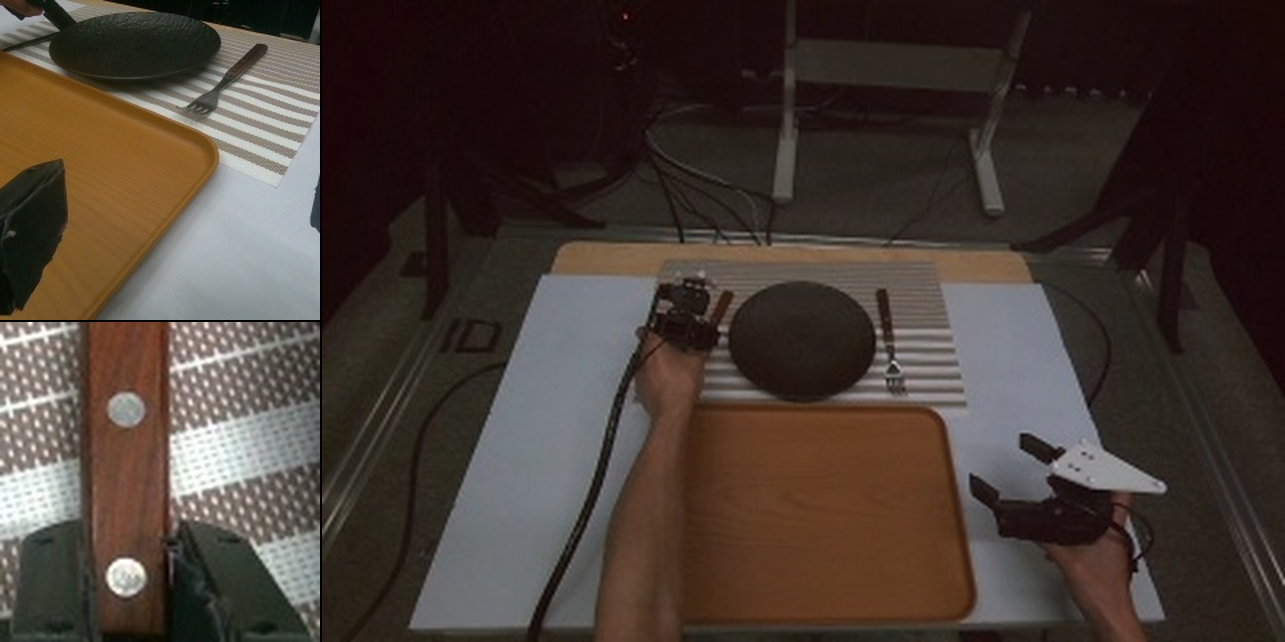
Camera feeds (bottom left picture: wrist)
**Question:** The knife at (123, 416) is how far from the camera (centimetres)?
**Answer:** 9.8 centimeters

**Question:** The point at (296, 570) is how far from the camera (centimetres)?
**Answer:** 11.8 centimeters

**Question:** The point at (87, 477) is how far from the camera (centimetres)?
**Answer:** 9.7 centimeters

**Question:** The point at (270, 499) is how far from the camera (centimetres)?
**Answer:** 12.2 centimeters

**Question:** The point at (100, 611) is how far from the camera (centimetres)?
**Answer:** 9.0 centimeters

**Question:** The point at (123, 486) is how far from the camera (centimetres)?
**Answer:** 9.6 centimeters

